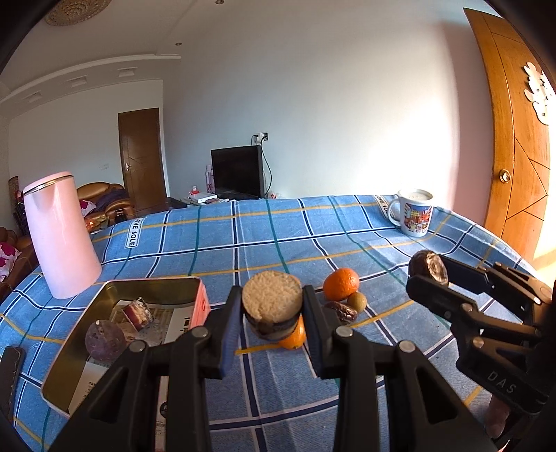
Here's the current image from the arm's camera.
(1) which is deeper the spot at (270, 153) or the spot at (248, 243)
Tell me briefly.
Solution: Looks like the spot at (270, 153).
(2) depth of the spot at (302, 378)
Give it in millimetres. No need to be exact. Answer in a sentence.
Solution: I'd estimate 160 millimetres.
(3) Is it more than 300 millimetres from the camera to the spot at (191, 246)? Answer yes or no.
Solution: yes
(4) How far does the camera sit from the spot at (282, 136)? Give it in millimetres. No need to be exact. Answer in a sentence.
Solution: I'd estimate 1559 millimetres.
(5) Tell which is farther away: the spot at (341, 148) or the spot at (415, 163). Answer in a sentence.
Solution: That's the spot at (341, 148).
